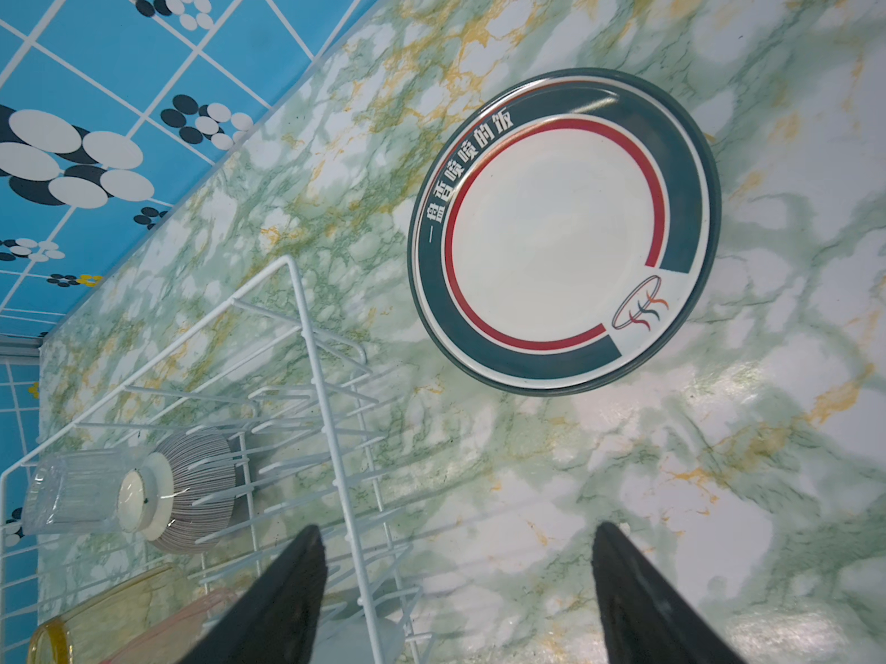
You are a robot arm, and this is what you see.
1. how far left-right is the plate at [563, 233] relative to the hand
0.073 meters right
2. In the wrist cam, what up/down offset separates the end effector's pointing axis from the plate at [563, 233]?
0.028 meters up
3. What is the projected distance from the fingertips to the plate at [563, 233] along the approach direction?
0.185 meters
